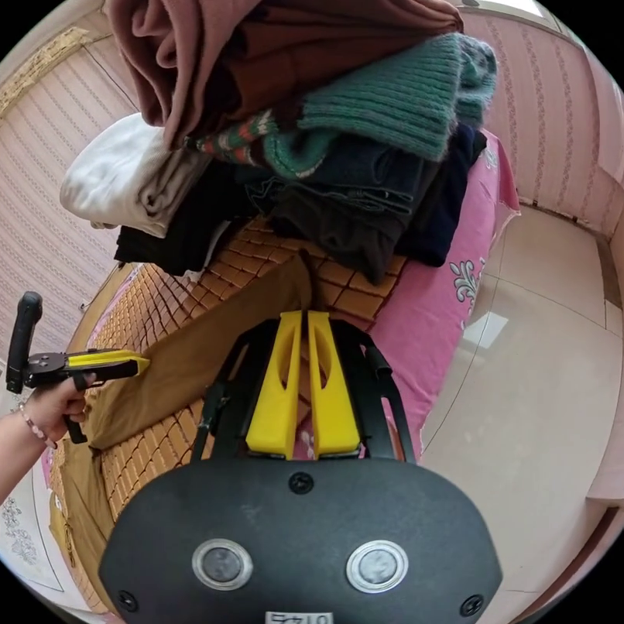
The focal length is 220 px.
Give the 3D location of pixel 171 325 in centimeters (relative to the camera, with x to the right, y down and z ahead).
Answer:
(-26.0, 2.5, 35.1)

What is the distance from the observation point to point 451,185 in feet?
0.607

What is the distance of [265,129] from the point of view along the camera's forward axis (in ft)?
0.439

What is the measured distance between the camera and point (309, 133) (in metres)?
0.136

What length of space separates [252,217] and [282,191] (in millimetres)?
153

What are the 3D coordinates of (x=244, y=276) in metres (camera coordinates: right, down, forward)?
(-0.099, -0.053, 0.304)

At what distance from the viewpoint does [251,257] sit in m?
0.318

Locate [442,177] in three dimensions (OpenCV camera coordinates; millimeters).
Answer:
(138, -140, 179)

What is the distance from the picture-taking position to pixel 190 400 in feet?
0.763

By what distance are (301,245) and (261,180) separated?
10.0 cm

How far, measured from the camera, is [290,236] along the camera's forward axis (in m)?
0.289

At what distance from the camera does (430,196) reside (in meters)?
0.179

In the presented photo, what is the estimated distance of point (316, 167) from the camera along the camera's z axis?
6.11 inches

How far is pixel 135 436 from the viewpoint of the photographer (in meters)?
0.263
